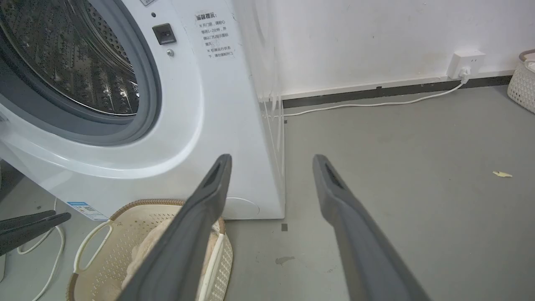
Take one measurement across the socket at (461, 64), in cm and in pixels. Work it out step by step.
Actual size ≈ 11.3 cm
Edge pixels: (449, 65), (483, 63)
Apparent size = √((483 − 449)² + (65 − 63)²) = 34 px
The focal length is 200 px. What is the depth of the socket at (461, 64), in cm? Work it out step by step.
Depth = focal length × actual size ÷ apparent size = 200 × 11.3 ÷ 34 = 66.5 cm
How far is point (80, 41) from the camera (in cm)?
44.9
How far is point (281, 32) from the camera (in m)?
0.698
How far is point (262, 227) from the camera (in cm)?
54.7
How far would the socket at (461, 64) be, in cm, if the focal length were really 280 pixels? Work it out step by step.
Depth = focal length × actual size ÷ apparent size = 280 × 11.3 ÷ 34 = 93.1 cm
